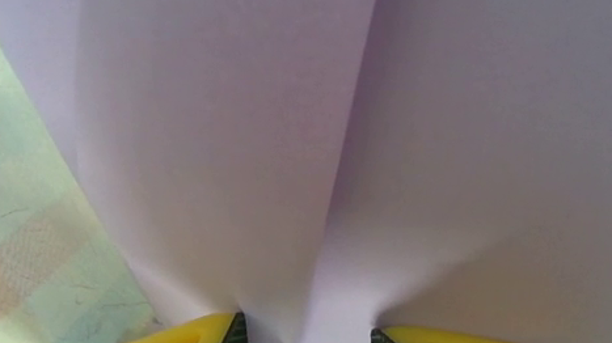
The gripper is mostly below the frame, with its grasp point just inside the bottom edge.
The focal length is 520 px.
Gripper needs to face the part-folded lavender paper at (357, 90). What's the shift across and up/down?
Right 0.4 centimeters; up 5.0 centimeters.

